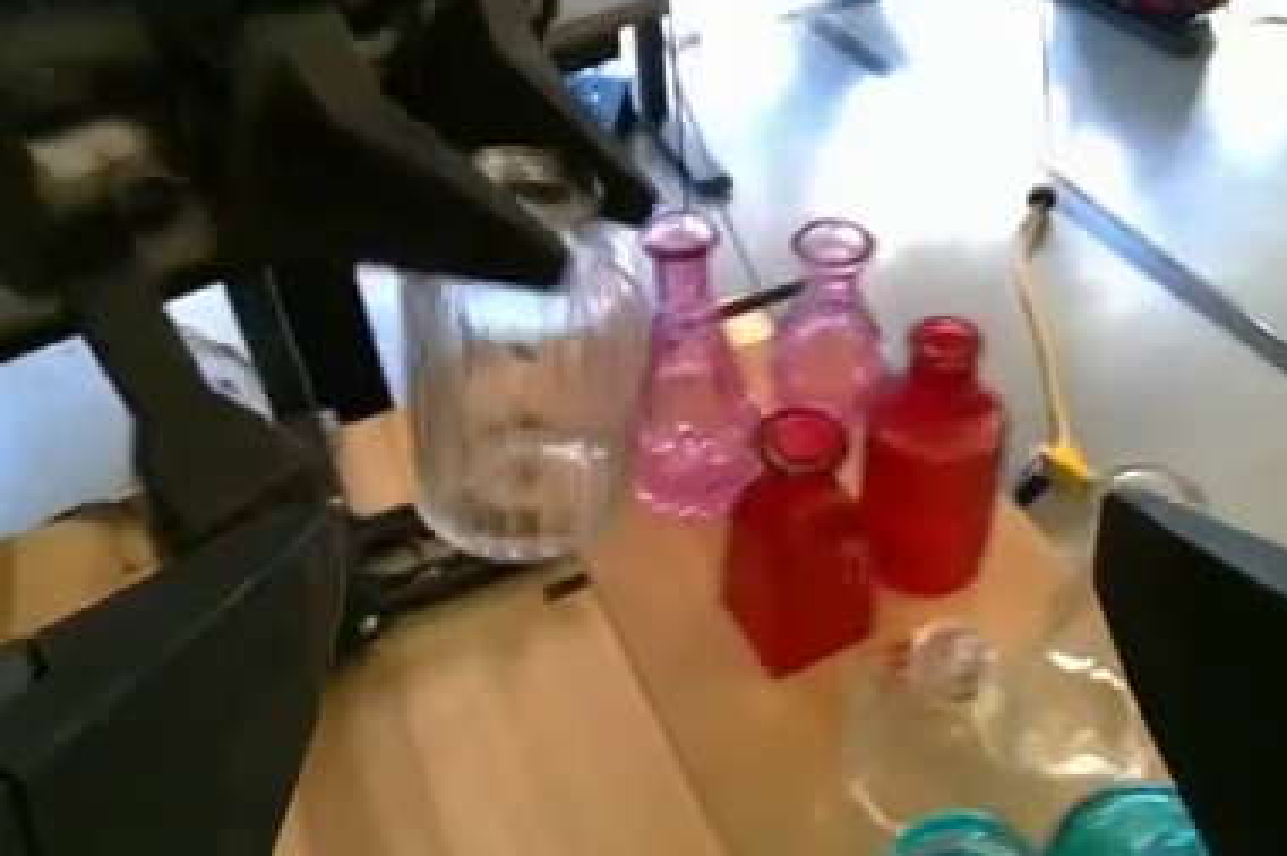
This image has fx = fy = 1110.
**Which object lies further away from the lens, the pink vase at x=701, y=409 or the red vase at x=796, y=592?**
The pink vase.

**Can I get the width of the red vase at x=796, y=592?**
Around 56mm.

